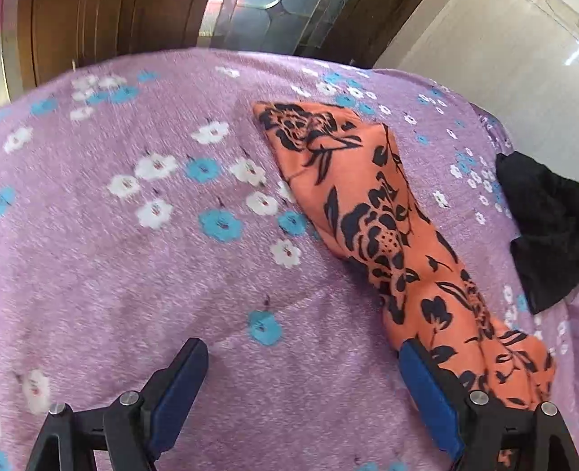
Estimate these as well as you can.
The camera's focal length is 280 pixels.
the spot at pixel (466,207) depth - 257 millimeters.
distance the spot at pixel (373,431) to the spot at pixel (296,122) - 192 millimeters.
real distance the spot at pixel (77,169) to the spot at pixel (143,459) - 136 millimeters.
the spot at pixel (77,169)/the spot at pixel (234,74) closer to camera - The spot at pixel (77,169).
the spot at pixel (373,431) depth value - 104 millimeters.
